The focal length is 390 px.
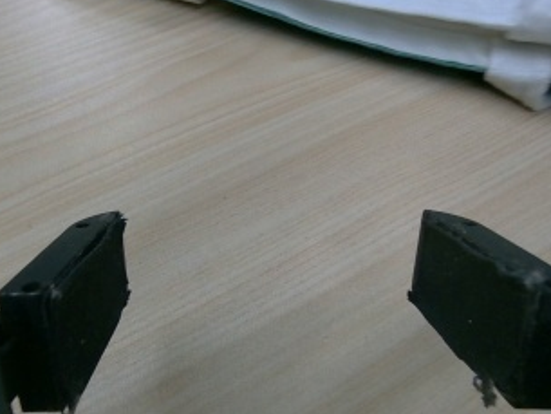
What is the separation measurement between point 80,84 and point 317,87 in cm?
11.9

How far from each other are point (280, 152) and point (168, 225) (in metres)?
0.058

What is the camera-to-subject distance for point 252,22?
0.222 m

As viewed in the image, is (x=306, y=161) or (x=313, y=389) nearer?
(x=313, y=389)

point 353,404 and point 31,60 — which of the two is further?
point 31,60

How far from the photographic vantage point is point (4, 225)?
0.144m

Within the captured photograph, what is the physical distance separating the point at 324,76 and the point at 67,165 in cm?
13.0

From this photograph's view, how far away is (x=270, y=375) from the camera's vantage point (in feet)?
0.406

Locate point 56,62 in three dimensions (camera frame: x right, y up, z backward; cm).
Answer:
(-11.6, 7.7, -19.7)

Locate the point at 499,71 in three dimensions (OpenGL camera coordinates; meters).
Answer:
(0.106, 0.065, -0.196)

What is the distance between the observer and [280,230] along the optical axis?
15.3cm

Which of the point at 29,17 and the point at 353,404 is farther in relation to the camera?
the point at 29,17

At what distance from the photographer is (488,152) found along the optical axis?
0.586 ft

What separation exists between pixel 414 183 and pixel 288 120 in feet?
0.203

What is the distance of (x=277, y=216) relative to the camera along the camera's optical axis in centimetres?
15.6

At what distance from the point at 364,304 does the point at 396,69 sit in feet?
0.422

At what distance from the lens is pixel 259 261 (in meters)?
0.145

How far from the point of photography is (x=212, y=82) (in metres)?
0.195

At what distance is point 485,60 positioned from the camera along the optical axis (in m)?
0.198

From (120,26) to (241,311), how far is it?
0.586 ft

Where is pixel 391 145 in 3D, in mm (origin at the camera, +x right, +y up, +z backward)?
(51, 27, -178)
